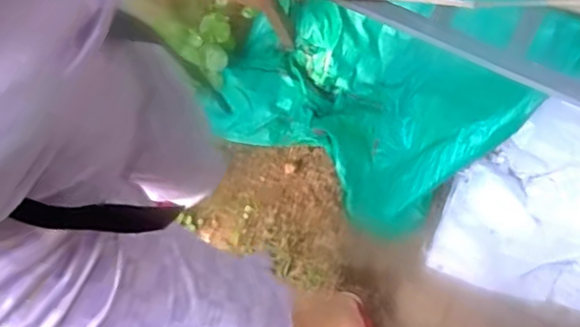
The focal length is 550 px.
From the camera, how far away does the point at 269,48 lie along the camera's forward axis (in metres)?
1.430

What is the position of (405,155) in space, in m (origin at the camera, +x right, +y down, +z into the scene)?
(0.257, -0.017, 1.189)

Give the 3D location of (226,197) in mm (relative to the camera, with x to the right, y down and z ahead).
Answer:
(-130, 71, 1311)

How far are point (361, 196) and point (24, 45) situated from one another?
103.9 centimetres

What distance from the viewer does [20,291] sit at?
0.579m

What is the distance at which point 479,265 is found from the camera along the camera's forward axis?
1.166 metres

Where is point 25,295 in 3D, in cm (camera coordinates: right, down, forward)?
(-23.2, 11.5, 58.2)

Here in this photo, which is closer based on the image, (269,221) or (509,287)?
(509,287)

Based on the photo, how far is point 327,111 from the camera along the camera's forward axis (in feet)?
4.284

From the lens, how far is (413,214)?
1.230 meters

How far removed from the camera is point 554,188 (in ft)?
3.739

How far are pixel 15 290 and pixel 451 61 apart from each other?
91.9cm

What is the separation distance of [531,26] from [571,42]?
0.125 m

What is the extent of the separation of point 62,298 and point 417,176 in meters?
0.726

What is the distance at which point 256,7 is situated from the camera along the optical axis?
134.5cm

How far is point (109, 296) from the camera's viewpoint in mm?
618

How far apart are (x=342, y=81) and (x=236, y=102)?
25.9 cm

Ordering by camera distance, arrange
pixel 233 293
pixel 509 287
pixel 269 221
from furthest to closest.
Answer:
pixel 269 221 > pixel 509 287 > pixel 233 293

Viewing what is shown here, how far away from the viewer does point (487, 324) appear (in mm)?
1112

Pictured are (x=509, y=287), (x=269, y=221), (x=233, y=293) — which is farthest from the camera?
(x=269, y=221)

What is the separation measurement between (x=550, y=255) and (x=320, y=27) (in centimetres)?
73.8
